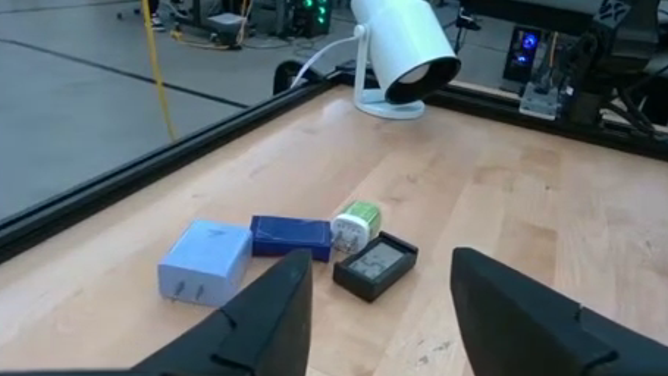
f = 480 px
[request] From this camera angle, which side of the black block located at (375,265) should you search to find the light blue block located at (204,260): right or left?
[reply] left
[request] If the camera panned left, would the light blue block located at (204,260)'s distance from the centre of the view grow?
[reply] no
